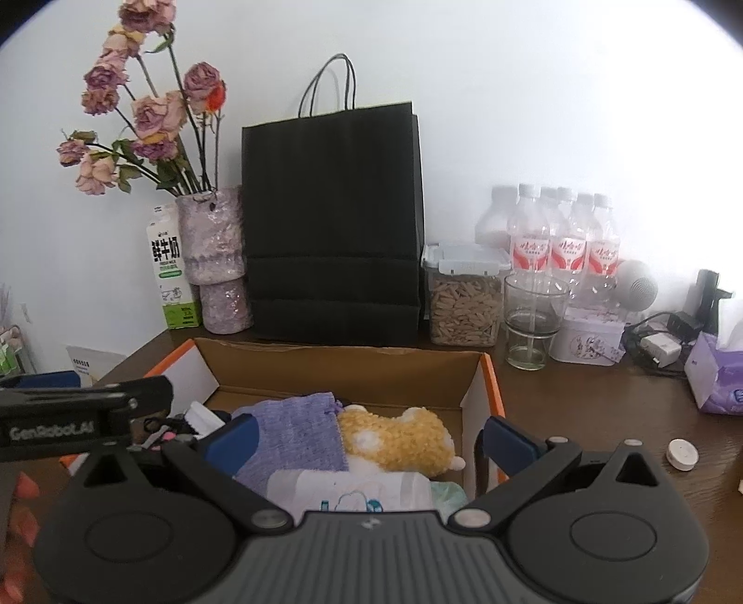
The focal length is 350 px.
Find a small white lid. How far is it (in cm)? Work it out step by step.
Location: (468, 259)
Endpoints: (422, 257), (510, 261)
Apparent span = sqrt((510 - 422)^2 + (261 - 257)^2) = 88 px
Actual span: about 11.7 cm
Distance from the camera = focal length * actual span / apparent span = 350 * 11.7 / 88 = 46.5 cm
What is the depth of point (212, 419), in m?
0.247
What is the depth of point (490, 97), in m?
0.407
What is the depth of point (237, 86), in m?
0.459
